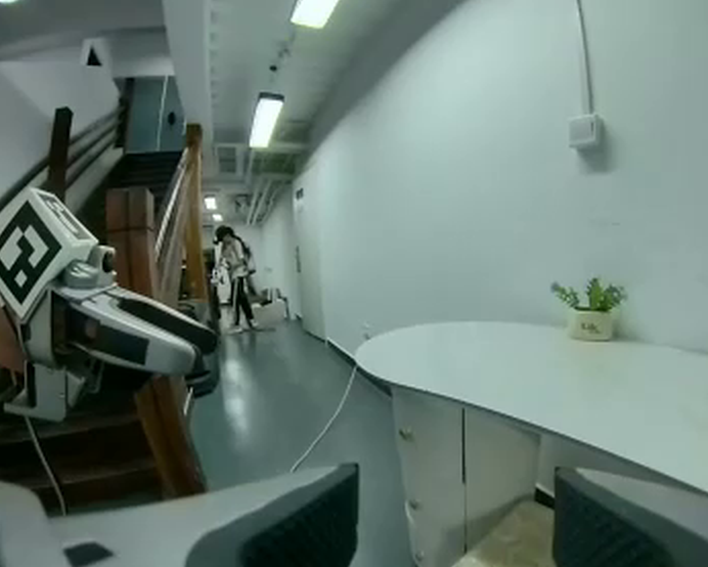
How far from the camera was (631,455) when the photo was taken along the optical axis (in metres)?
0.23

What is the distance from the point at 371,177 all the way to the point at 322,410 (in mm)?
1664

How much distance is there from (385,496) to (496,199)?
1356 mm

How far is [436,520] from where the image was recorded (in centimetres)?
65.6

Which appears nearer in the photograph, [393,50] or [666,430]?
[666,430]

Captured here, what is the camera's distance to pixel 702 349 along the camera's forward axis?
0.42 meters

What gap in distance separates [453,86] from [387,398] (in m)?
2.00

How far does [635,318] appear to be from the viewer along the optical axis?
603mm

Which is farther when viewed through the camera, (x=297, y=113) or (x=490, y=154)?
(x=297, y=113)

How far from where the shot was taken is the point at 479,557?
0.44 meters

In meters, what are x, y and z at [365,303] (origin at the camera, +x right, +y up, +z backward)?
(0.082, -0.156, -2.403)

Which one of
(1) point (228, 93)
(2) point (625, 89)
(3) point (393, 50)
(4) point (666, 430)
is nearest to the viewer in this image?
(4) point (666, 430)

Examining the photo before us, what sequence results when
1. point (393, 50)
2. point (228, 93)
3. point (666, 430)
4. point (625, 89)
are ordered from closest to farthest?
point (666, 430)
point (625, 89)
point (393, 50)
point (228, 93)

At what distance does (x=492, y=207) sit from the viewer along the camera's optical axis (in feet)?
3.66

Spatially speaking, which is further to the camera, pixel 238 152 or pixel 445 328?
pixel 238 152

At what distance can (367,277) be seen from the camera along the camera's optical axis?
7.635 ft

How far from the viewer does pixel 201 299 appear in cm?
318.5

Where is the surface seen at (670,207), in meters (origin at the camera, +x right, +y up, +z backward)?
(0.759, 0.222, -0.505)

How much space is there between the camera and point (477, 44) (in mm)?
1120

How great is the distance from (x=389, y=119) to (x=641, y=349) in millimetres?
1877

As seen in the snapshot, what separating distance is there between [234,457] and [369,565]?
108.0cm

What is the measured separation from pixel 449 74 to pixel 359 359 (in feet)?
4.55

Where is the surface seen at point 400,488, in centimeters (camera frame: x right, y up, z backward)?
(16.3, -93.1, -123.2)
